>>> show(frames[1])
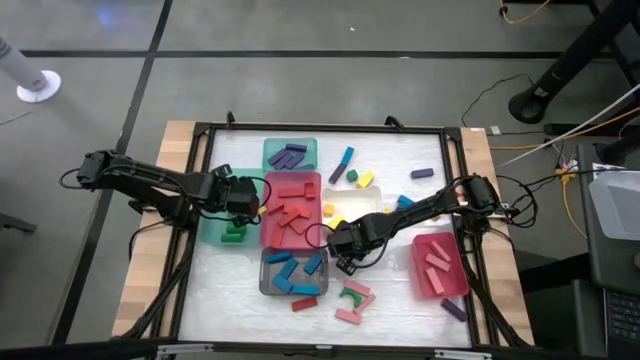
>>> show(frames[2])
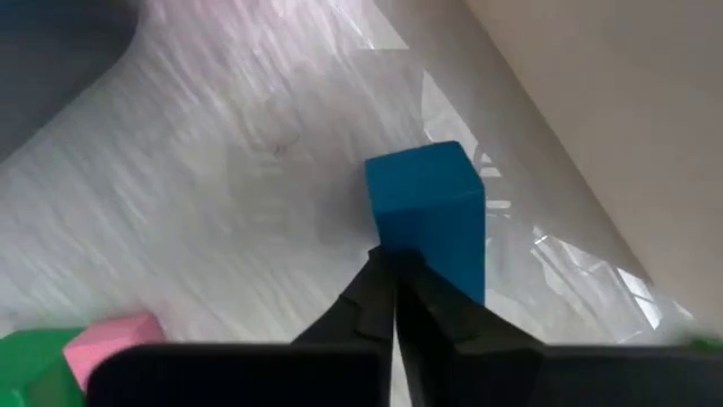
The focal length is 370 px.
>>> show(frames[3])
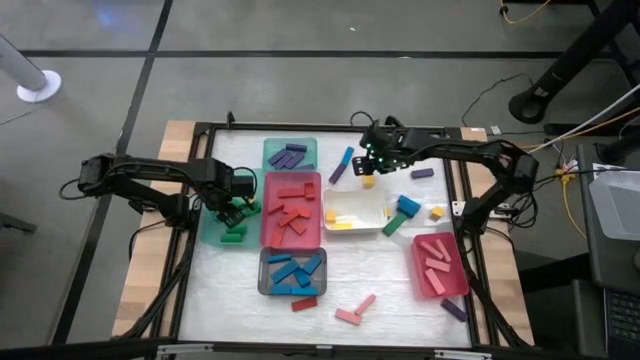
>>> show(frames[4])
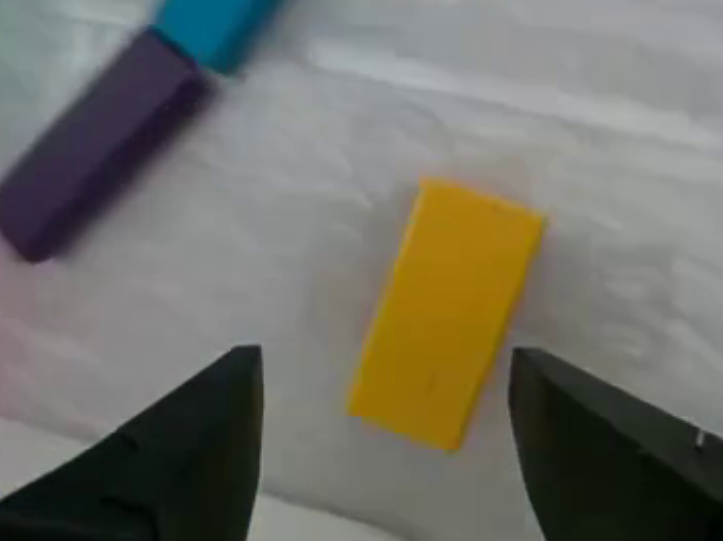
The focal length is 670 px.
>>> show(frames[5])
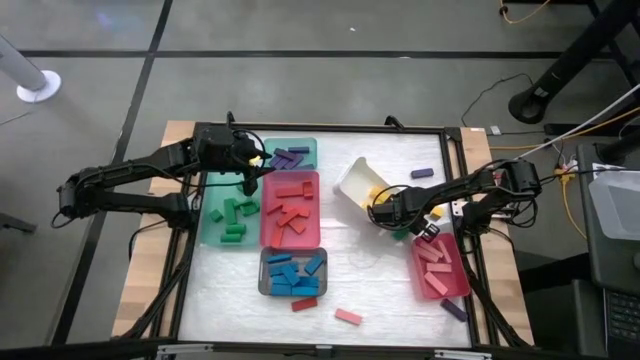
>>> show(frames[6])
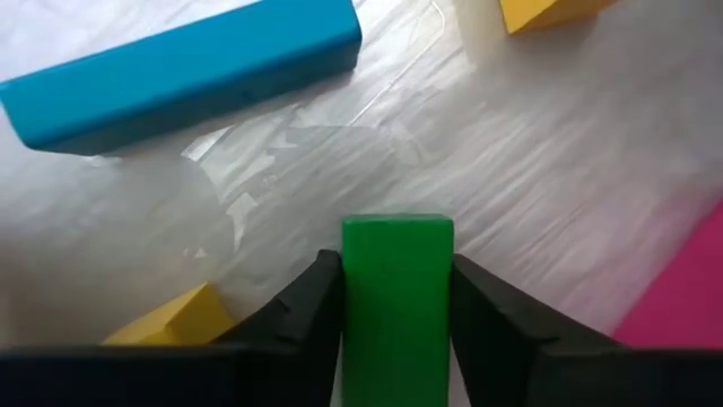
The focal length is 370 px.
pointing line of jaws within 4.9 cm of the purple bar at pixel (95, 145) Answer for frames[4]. No
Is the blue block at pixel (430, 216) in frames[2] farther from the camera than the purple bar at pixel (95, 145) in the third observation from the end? No
